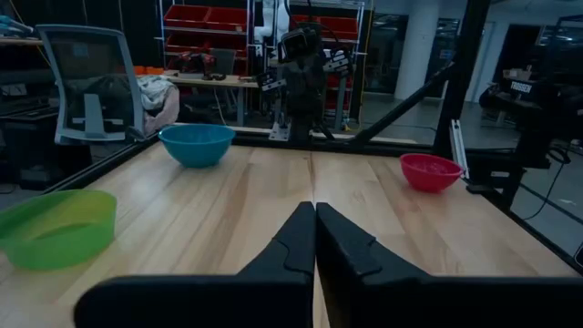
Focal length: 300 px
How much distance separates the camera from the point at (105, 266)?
It's roughly 31.8cm from the lens.
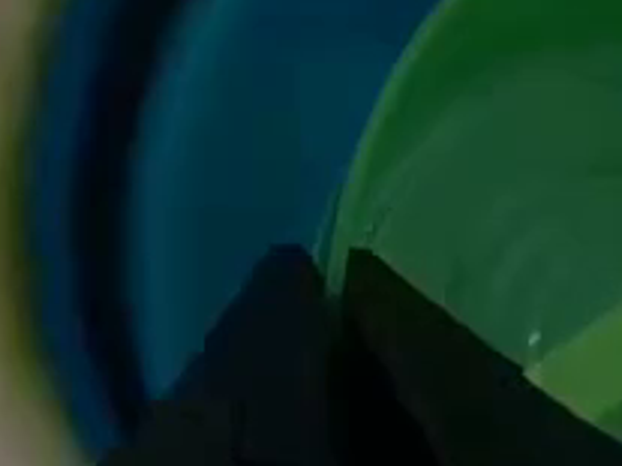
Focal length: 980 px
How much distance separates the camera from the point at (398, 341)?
It's roughly 8.4cm from the lens.
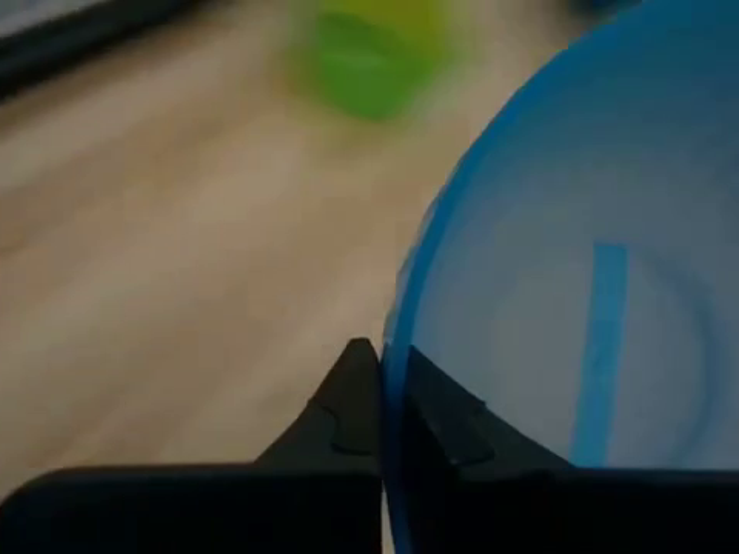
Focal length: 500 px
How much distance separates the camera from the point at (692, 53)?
It's roughly 12.6cm from the lens.
